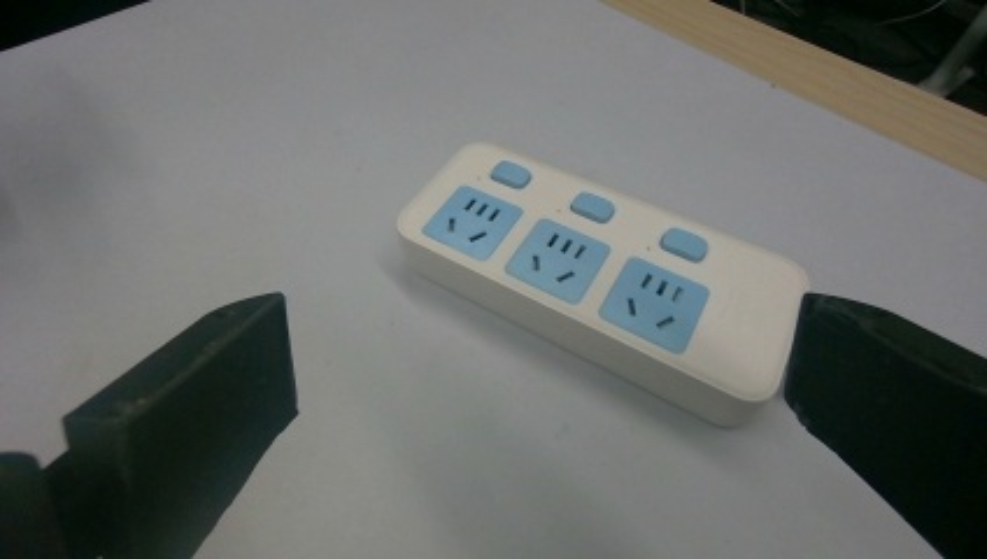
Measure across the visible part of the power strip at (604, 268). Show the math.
Physical span ≈ 7.4 cm
Edge pixels: (566, 346), (639, 200)
Apparent span = √((639 - 566)² + (346 - 200)²) = 163 px
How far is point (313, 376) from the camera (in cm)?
21.4
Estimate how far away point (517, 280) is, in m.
0.204
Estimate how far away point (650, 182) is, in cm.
27.3
